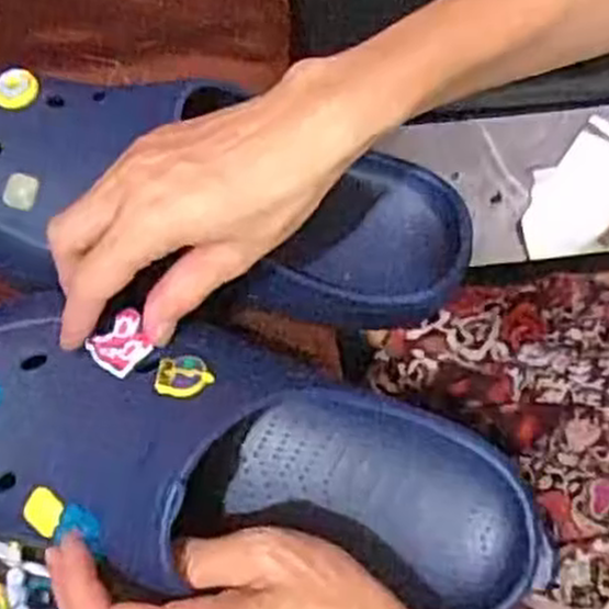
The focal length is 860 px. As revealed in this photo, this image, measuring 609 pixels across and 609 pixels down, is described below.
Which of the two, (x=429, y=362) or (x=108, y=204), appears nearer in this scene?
(x=108, y=204)

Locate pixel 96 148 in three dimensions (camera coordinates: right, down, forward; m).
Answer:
(-0.108, -0.081, 0.432)

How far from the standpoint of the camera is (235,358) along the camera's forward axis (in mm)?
398

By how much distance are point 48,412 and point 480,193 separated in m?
0.949

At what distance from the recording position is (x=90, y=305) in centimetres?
36.0

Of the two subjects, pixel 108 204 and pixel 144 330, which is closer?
pixel 108 204

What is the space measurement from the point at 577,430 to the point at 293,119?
226mm

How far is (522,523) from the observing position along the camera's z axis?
1.324 ft

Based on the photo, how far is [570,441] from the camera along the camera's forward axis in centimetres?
45.7

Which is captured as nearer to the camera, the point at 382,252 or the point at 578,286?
the point at 382,252

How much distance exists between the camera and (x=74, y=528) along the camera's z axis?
35.9 centimetres

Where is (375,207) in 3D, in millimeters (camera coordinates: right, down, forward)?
(39, -54, 478)

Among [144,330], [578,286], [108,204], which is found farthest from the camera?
[578,286]

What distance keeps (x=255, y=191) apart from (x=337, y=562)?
0.150m

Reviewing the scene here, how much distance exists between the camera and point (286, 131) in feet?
1.109

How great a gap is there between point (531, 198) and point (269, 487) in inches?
36.05

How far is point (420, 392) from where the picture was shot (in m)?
0.556

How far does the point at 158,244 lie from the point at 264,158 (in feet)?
0.180

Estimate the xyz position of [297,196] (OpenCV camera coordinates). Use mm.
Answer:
(-3, -43, 339)

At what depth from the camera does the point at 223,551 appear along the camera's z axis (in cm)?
35.5

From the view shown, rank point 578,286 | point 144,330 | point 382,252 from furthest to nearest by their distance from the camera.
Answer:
point 578,286, point 382,252, point 144,330

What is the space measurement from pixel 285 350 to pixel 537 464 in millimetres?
141

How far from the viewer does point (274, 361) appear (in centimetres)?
41.3
